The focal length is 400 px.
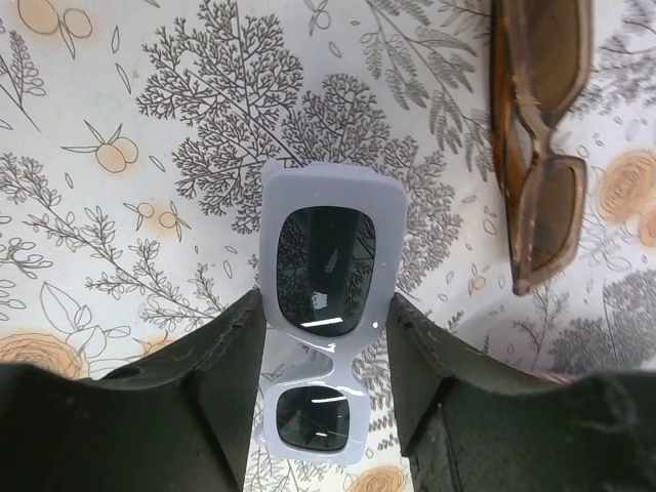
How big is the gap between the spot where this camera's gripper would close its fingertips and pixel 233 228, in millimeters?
52

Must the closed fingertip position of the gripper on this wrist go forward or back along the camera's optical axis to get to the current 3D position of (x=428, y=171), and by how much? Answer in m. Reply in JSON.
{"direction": "forward", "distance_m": 0.030}

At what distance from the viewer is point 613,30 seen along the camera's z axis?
172 mm

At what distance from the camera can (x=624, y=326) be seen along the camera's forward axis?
0.846 feet

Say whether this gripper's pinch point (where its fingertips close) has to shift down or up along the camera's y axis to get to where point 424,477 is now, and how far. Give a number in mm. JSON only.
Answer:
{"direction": "down", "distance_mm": 31}

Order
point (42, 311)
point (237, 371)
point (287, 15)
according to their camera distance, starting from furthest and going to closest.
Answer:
point (42, 311) → point (287, 15) → point (237, 371)

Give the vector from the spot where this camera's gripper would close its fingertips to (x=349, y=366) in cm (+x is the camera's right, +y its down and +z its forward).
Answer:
(0.9, 2.5, 0.2)

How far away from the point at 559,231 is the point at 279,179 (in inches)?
5.52

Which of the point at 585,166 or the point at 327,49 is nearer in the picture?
the point at 327,49

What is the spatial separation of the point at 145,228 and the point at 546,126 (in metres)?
0.16

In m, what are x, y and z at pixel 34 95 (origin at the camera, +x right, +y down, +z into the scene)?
(-0.100, -0.052, 0.134)

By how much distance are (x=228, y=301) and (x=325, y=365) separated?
57mm

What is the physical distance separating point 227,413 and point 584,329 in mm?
243

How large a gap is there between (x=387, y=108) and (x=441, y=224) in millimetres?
62

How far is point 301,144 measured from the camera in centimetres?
16.2

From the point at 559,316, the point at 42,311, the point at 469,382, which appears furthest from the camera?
the point at 559,316

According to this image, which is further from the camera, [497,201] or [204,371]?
[497,201]

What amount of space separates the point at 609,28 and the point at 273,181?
0.16 metres

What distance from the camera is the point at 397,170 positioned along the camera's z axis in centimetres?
17.6

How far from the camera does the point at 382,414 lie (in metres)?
0.24

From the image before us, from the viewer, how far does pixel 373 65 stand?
155 mm

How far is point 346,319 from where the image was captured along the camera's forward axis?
0.14 meters

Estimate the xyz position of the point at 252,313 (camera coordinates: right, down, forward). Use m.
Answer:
(-0.023, 0.019, 0.119)

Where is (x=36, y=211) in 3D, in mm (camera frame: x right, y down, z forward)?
(-111, -14, 149)

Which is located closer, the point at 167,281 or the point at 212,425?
the point at 212,425

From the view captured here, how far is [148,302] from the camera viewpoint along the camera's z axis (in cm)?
17.5

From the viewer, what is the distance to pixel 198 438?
0.234ft
